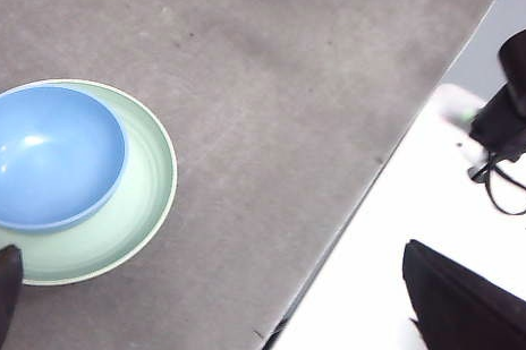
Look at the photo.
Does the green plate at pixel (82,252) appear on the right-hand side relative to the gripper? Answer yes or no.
No
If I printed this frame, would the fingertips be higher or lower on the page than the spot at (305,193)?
Lower
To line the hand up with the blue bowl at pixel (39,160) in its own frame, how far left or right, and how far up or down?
16.0 centimeters left and 11.6 centimeters down
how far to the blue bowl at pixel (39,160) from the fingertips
38.0 centimeters
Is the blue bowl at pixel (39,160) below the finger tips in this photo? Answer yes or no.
No
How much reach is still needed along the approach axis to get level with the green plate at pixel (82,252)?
26.2 centimeters
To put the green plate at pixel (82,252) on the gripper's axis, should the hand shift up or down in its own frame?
Down
